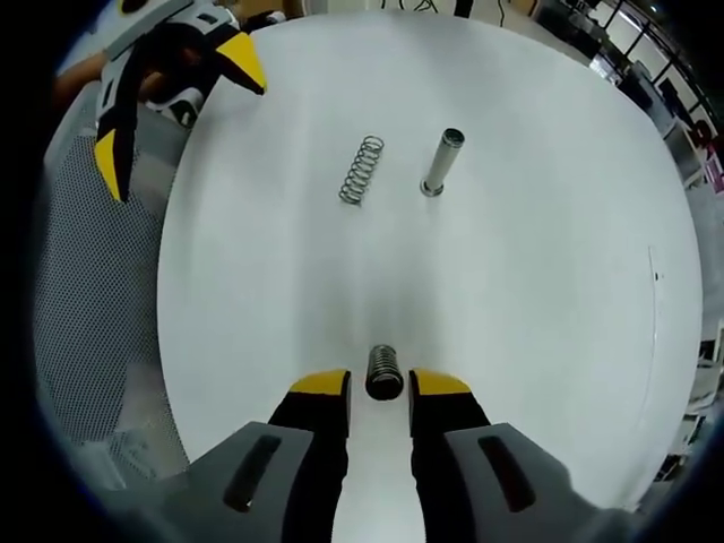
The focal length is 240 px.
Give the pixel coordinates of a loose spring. (363, 171)
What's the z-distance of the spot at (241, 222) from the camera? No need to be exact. By my estimate, the spot at (241, 222) is 16cm from the camera.
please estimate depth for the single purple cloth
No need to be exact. The camera can't see the single purple cloth from here.
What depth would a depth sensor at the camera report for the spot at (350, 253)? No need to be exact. The spot at (350, 253) appears at a camera distance of 15cm.
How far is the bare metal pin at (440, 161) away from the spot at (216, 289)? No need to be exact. Going straight from the bare metal pin at (440, 161) to the spot at (216, 289) covers 17cm.
